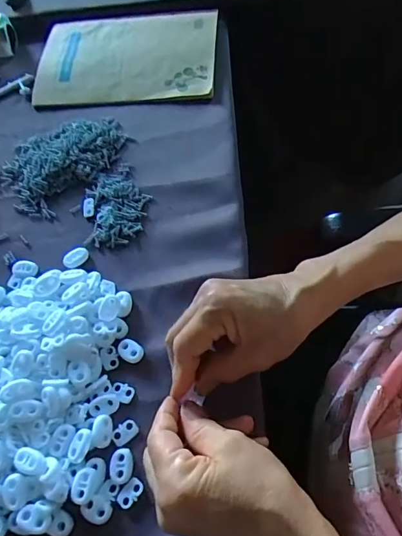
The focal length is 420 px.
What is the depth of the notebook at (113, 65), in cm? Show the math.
Edges: (37, 65), (216, 52)
Actual size ≈ 20.7 cm
Size in pixels = √((216 − 37)² + (65 − 52)²) = 179 px
Depth = focal length × actual size ÷ size in pixels = 420 × 20.7 ÷ 179 = 48.6 cm
